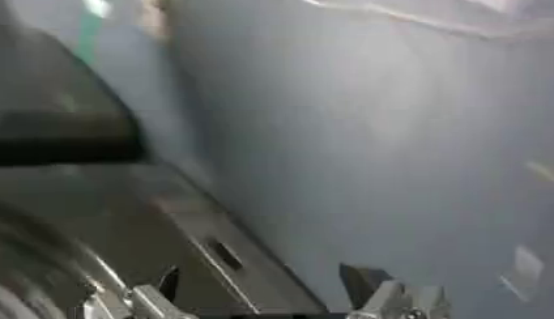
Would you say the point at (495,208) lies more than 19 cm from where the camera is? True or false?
true

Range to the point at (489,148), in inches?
about 13.4 in

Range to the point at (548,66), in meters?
about 0.317 m

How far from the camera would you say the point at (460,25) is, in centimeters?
about 35.4 cm

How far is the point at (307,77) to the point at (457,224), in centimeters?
about 20.0 cm

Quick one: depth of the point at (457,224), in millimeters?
about 354 mm

